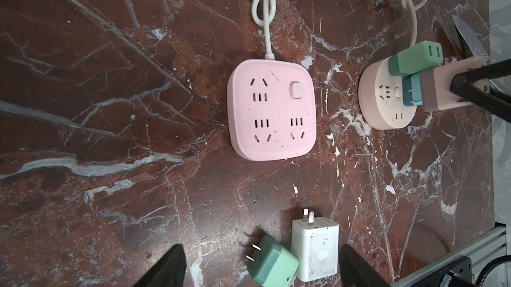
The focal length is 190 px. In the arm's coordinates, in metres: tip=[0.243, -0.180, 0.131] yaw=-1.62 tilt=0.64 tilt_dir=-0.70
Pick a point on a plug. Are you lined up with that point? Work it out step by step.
Plug: at (272, 266)
Spot straight below the gripper: (214, 202)
Offset right in the picture ≈ 0.056 m
Offset up in the picture ≈ -0.064 m
Picture right, in the arm's axes = (cos(yaw), sin(yaw)) = (cos(-1.62), sin(-1.62)) = (-0.049, -0.999)
Picture up, in the arm's axes = (-sin(yaw), cos(yaw)) = (0.999, -0.049)
Move = offset right × picture right + offset up × picture up = 0.056 × (-0.049, -0.999) + (-0.064) × (0.999, -0.049) = (-0.067, -0.053) m
Goal = tip + move = (0.243, -0.180) + (-0.067, -0.053) = (0.176, -0.233) m
Length of the move = √((-0.067)² + (-0.053)²) = 0.085 m
Lined up (within 0.02 m)? 0.085 ≥ 0.02, so no
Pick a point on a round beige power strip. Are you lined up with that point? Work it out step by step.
Round beige power strip: at (385, 113)
Spot straight below the gripper: (214, 202)
Offset right in the picture ≈ 0.234 m
Offset up in the picture ≈ 0.102 m
Picture right, in the arm's axes = (cos(yaw), sin(yaw)) = (cos(-1.62), sin(-1.62)) = (-0.049, -0.999)
Picture up, in the arm's axes = (-sin(yaw), cos(yaw)) = (0.999, -0.049)
Move = offset right × picture right + offset up × picture up = 0.234 × (-0.049, -0.999) + 0.102 × (0.999, -0.049) = (0.090, -0.239) m
Goal = tip + move = (0.243, -0.180) + (0.090, -0.239) = (0.333, -0.419) m
Length of the move = √(0.090² + (-0.239)²) = 0.255 m
Lined up (within 0.02 m)? 0.255 ≥ 0.02, so no
